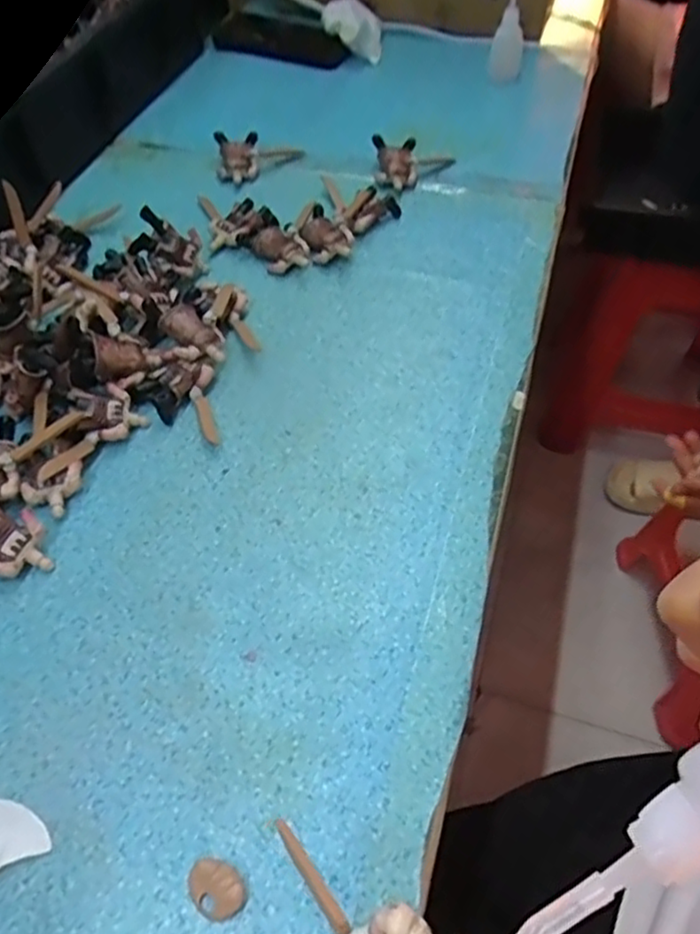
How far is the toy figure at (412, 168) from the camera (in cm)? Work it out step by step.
Edge pixels: (376, 155), (455, 162)
Actual size ≈ 7.1 cm
Apparent size = √((455 − 376)² + (162 − 155)²) = 79 px
Focal length ≈ 660 px
Depth = focal length × actual size ÷ apparent size = 660 × 7.1 ÷ 79 = 59.3 cm
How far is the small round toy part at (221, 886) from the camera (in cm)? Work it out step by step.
Edge pixels: (217, 858), (217, 922)
Actual size ≈ 2.6 cm
Apparent size = 922 − 858 = 64 px
Depth = focal length × actual size ÷ apparent size = 660 × 2.6 ÷ 64 = 26.8 cm
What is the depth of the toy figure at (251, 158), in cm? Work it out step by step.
Edge pixels: (218, 154), (304, 154)
Actual size ≈ 7.8 cm
Apparent size = 304 − 218 = 86 px
Depth = focal length × actual size ÷ apparent size = 660 × 7.8 ÷ 86 = 59.9 cm
